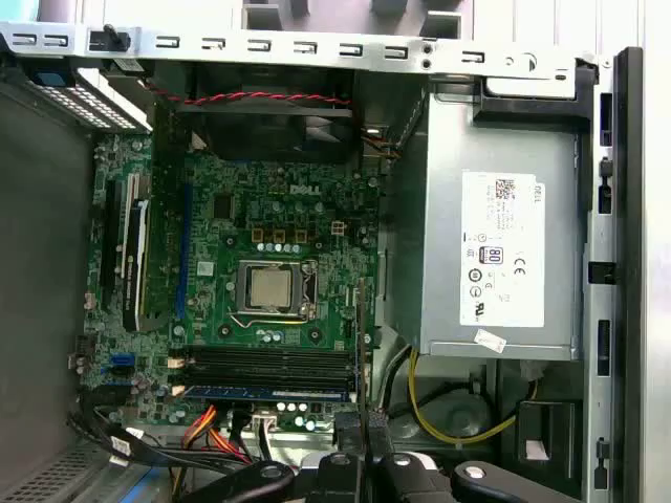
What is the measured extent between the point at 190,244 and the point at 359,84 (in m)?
0.204

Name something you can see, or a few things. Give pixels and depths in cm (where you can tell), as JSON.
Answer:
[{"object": "blue stick", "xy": [262, 394], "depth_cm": 32.5}, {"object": "ram", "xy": [360, 346]}, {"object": "processor socket", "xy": [276, 285], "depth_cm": 34.3}, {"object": "power supply", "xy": [498, 250], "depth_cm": 20.9}]

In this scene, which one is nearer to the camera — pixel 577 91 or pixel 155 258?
pixel 577 91

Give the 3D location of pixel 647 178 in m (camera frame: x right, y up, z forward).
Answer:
(0.147, 0.036, 0.193)

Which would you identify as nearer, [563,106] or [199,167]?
[563,106]

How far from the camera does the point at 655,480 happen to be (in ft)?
0.604

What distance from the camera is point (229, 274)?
1.145 ft

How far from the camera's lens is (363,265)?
0.350m

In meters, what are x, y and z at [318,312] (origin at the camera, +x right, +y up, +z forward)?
(-0.013, -0.047, 0.348)

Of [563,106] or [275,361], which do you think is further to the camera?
[275,361]

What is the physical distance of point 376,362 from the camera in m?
0.354

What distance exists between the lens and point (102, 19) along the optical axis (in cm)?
37.2

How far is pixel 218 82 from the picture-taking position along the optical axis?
21.3cm

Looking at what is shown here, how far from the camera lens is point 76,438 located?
34.5cm

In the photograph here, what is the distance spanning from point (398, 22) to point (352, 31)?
0.042 meters

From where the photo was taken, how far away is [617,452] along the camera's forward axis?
0.194 m

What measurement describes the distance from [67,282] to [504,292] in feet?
1.050

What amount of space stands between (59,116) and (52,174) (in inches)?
1.73
